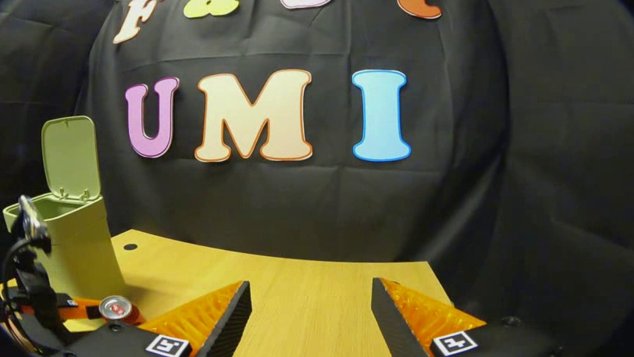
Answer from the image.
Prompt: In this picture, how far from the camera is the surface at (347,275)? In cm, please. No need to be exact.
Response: 62

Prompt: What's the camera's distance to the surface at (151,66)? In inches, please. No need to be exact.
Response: 27

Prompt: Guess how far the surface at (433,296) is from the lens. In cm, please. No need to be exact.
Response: 49

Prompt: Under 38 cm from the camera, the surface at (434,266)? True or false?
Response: False

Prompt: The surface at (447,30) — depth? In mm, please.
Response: 602

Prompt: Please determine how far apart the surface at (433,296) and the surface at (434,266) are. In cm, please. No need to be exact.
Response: 22

